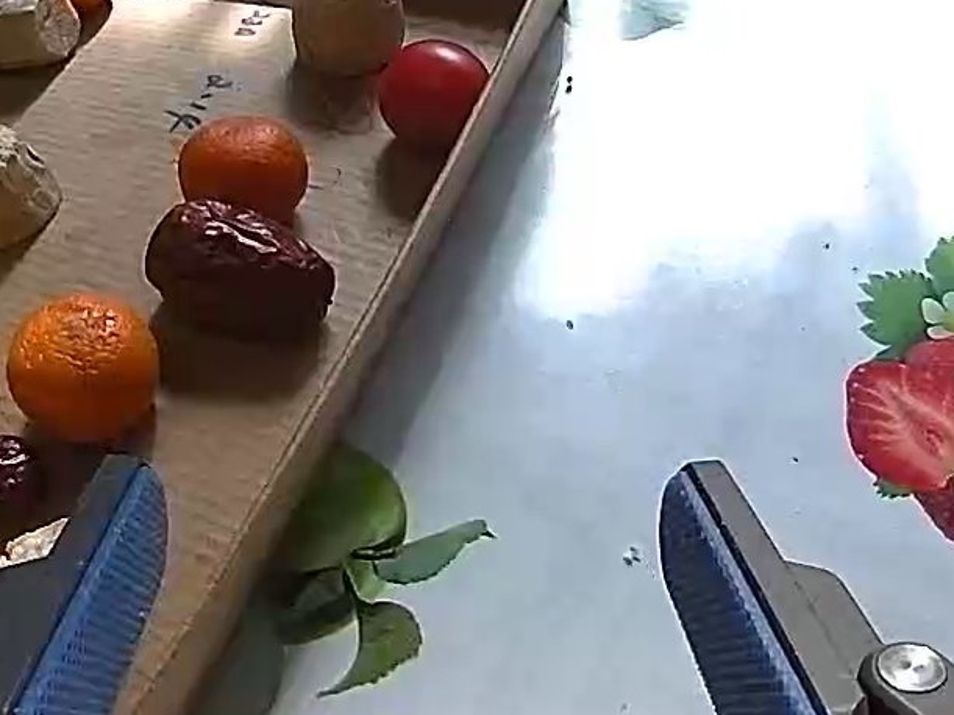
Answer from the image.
Would moving the orange at (80, 359) rightward in the camera view bring it horizontally closer to the dark red date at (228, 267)?
yes
If you number the objects in this photo along a horizontal line so that the dark red date gets a larger number than the orange at (80, 359), do you start counting from the right or left?
left
